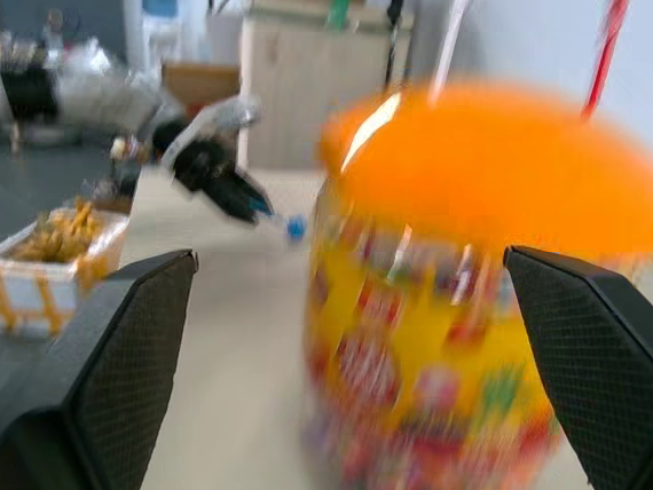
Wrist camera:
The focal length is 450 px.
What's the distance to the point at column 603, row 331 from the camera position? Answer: approx. 6.9 cm
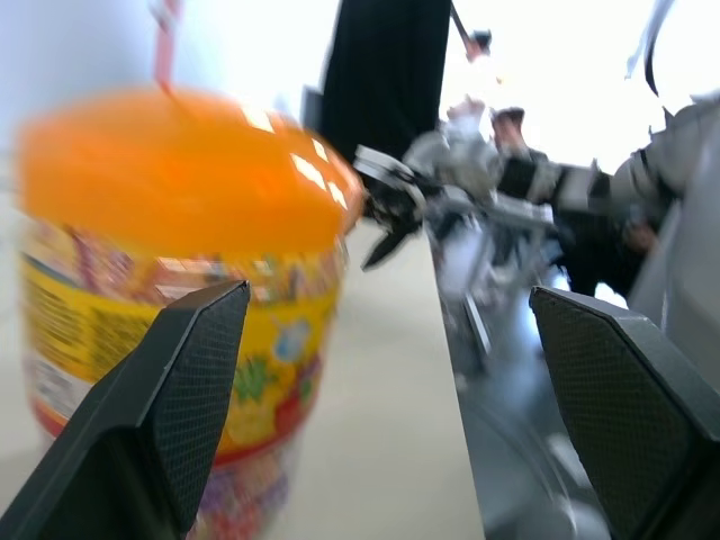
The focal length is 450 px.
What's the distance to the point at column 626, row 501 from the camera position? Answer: approx. 6.8 cm
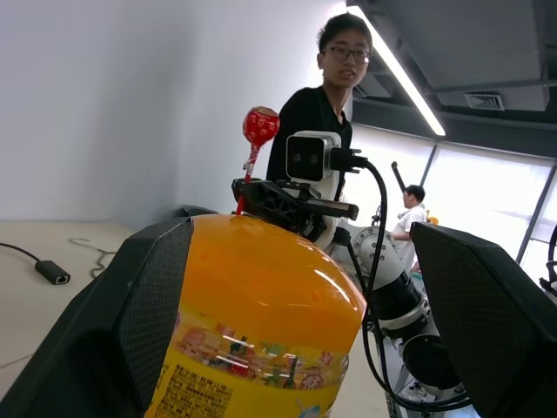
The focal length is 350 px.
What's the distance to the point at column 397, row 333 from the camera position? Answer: approx. 39.2 cm
